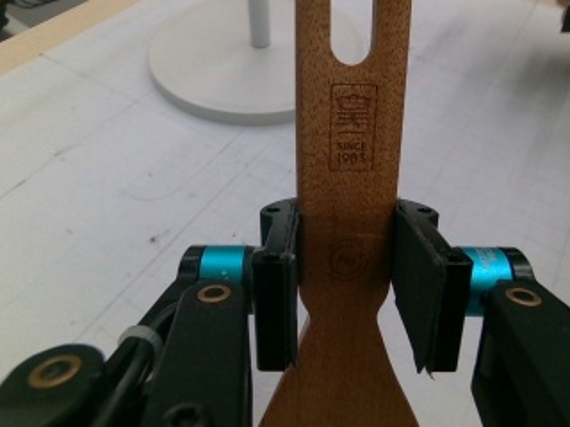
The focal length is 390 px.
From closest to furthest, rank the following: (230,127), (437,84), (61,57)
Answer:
(230,127), (437,84), (61,57)

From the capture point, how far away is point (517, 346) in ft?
0.185

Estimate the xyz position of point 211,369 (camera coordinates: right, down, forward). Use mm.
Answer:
(-10, 21, 52)

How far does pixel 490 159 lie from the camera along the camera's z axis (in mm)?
295

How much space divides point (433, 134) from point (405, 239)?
25.3 centimetres

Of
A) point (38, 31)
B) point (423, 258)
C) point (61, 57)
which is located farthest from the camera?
point (38, 31)

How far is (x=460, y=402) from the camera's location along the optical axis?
0.637 feet

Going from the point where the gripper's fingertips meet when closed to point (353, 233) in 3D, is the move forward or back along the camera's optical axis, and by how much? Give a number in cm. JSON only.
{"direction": "back", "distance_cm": 1.7}

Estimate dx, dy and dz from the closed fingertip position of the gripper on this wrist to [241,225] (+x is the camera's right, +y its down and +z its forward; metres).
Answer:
(-0.046, 0.000, 0.151)

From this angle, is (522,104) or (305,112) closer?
(305,112)

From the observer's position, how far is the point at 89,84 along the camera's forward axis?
0.360m

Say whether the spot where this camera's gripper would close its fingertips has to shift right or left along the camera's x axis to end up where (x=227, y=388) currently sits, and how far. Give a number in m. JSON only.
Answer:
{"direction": "left", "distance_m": 0.024}

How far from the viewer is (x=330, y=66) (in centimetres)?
8.5

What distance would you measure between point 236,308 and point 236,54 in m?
0.345

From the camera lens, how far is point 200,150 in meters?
0.306

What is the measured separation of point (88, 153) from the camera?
30.7 cm

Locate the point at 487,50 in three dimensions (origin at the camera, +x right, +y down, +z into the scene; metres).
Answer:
(0.208, -0.168, 0.384)

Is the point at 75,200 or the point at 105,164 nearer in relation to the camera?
the point at 75,200

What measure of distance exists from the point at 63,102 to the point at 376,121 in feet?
1.125

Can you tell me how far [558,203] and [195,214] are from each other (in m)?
0.260

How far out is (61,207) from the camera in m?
0.276

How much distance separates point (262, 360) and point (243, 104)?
27.2 cm

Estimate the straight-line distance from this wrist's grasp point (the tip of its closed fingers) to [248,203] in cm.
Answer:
16.7

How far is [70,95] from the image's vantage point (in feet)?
1.152

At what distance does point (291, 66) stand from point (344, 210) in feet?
0.956

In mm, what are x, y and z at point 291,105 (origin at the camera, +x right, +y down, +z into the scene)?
(6, -88, 318)

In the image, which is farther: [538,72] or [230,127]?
[538,72]
